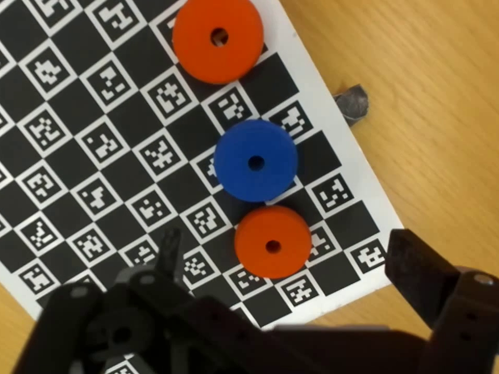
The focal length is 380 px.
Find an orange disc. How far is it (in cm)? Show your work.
Location: (273, 234)
Endpoints: (234, 247), (311, 237)
Apparent size = sqrt((311 - 234)^2 + (247 - 237)^2) = 78 px
True size ≈ 3.7 cm
Distance from the camera = focal length * true size / apparent size = 380 * 3.7 / 78 = 18.0 cm
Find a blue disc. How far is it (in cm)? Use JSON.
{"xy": [256, 148], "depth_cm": 16.8}
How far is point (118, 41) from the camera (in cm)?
16.7
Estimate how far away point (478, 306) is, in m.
0.095
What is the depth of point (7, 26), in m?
0.168
